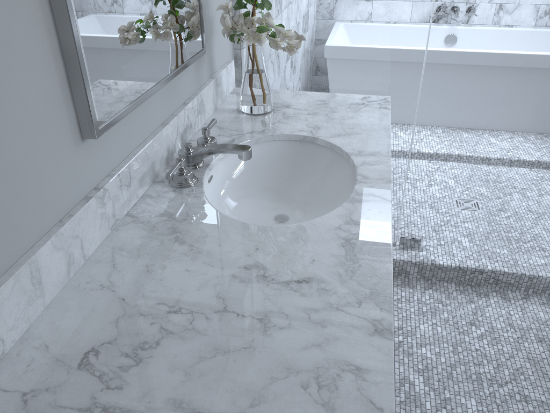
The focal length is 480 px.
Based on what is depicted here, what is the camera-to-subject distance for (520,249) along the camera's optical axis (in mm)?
3652

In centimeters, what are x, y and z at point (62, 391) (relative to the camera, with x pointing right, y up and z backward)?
(-32, -28, -71)

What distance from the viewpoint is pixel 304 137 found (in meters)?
1.52

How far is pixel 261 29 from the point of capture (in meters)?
1.46

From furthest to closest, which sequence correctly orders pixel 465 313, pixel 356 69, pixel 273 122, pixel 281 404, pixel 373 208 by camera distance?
1. pixel 356 69
2. pixel 465 313
3. pixel 273 122
4. pixel 373 208
5. pixel 281 404

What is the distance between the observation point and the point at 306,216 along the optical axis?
4.53 ft

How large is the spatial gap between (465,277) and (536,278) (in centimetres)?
30

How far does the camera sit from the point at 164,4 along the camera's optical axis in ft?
3.96

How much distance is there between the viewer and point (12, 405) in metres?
0.69

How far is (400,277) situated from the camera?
2258 millimetres

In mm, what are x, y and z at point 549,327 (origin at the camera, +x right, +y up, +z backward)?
(1145, -504, -1989)

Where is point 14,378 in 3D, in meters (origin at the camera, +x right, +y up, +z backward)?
(-0.40, -0.27, -0.73)

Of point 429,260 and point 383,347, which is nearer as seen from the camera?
point 383,347

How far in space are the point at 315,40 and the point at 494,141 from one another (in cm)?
253

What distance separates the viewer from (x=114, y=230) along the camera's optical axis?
107 centimetres

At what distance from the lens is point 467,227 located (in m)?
3.78

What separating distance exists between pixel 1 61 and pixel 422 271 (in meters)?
1.93

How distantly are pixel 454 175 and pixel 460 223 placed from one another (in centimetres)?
56

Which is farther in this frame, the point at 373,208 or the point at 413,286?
the point at 413,286

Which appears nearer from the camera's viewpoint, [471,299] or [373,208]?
[373,208]

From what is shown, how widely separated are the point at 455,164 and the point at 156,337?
3992mm

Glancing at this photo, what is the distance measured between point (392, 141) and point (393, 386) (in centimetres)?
412

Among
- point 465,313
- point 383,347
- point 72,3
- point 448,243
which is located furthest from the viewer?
point 448,243
